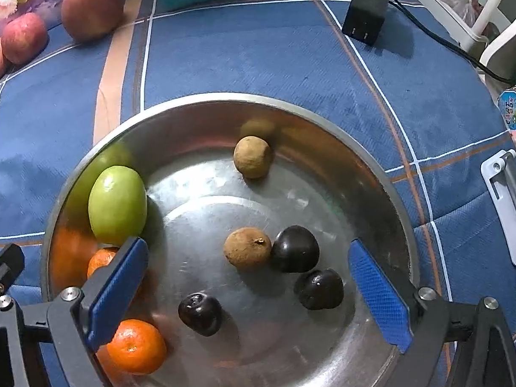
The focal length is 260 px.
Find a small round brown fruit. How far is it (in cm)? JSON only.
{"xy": [246, 246], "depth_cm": 13.7}
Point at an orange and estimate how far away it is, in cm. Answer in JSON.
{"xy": [137, 348], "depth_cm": 11.0}
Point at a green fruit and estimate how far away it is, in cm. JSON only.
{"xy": [118, 208], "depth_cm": 13.6}
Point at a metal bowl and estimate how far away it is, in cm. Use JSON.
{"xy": [281, 363], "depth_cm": 12.9}
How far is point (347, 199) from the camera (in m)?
0.157
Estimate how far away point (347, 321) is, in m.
0.136
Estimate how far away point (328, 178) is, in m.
0.163
